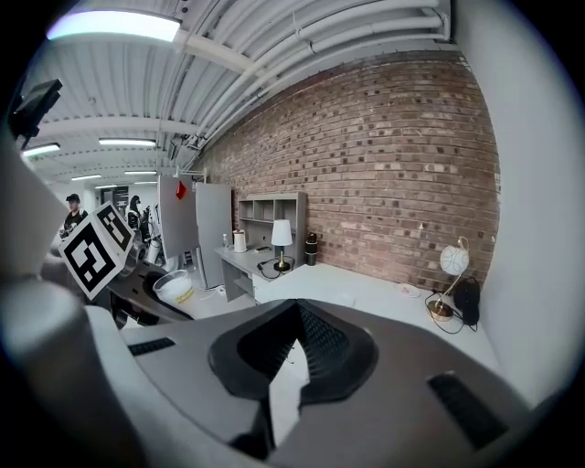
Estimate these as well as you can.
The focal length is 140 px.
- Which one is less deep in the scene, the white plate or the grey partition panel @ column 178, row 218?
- The white plate.
